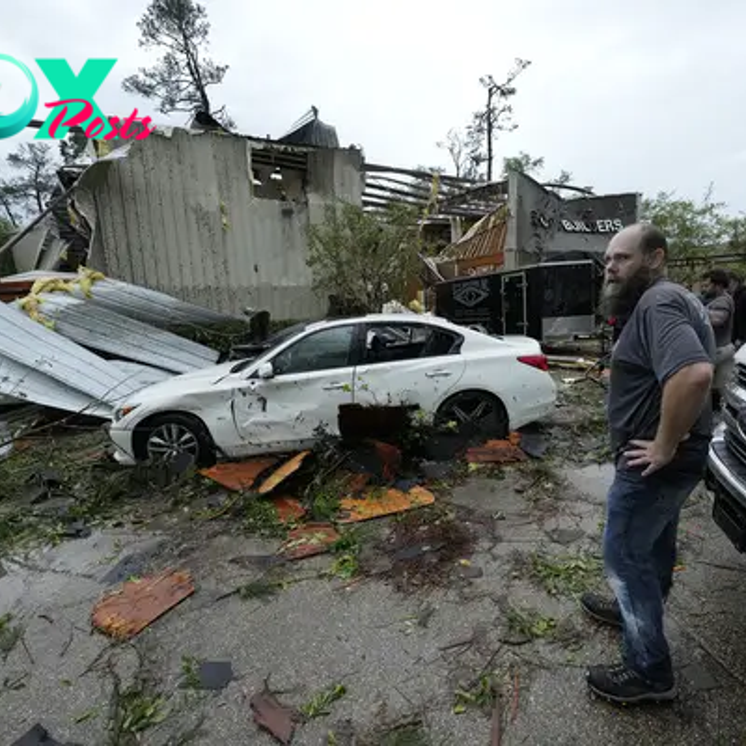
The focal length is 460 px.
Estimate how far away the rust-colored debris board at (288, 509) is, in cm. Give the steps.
Opposite edges: (274, 509), (305, 509)
True size ~ 25.1 cm
Apparent size = 305 - 274 = 31 px
Depth = focal length * true size / apparent size = 460 * 25.1 / 31 = 372.5 cm
